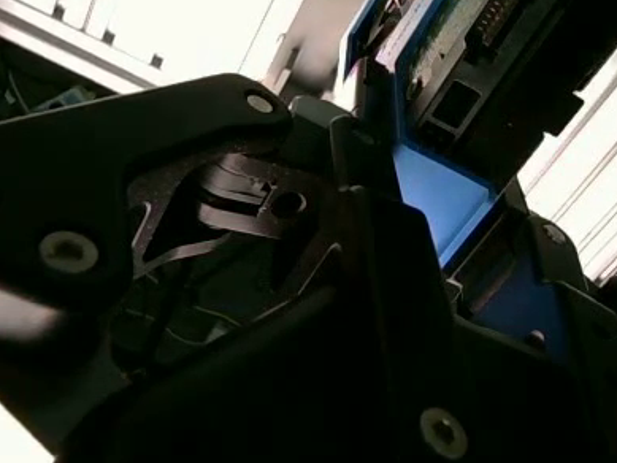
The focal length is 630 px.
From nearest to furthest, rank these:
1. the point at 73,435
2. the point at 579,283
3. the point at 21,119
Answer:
the point at 73,435, the point at 21,119, the point at 579,283

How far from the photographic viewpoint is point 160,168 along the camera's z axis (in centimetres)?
9.0

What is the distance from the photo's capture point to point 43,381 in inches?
2.81

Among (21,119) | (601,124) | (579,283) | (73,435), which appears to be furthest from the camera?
(601,124)

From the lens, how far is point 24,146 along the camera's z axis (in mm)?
81

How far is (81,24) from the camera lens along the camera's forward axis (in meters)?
0.486

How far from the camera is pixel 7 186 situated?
0.075 m

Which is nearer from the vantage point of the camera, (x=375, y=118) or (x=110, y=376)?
(x=110, y=376)

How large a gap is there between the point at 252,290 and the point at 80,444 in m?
1.693

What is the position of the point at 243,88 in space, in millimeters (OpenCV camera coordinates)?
(-11, -25, 109)

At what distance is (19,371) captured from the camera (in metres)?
0.071

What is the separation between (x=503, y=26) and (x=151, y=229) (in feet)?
0.251

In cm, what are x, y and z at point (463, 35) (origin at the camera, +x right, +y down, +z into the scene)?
(3.2, -4.0, 12.3)

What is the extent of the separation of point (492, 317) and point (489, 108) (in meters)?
0.042

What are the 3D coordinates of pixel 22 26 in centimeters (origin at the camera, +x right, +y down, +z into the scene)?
(-22.2, -16.1, 49.7)

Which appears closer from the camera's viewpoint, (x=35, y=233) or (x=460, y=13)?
(x=35, y=233)

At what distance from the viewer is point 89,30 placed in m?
0.488

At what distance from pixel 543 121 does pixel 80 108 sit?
0.287 feet

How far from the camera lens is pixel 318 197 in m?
0.114

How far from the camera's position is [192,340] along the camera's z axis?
1.870m

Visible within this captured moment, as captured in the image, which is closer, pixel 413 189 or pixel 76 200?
pixel 76 200

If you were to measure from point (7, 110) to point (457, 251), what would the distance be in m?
1.583

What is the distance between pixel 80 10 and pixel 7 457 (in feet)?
1.550
